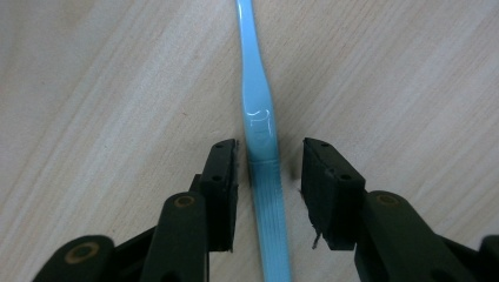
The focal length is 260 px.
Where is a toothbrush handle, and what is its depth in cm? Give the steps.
Pixel: (259, 118)
Endpoints: (246, 143), (277, 139)
Apparent span = √((277 - 246)² + (143 - 139)²) = 31 px
True span ≈ 1.3 cm
Distance from the camera = focal length × true span / apparent span = 260 × 1.3 / 31 = 10.9 cm
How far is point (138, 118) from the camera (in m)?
0.106
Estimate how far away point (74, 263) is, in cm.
4.9
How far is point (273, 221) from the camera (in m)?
0.112
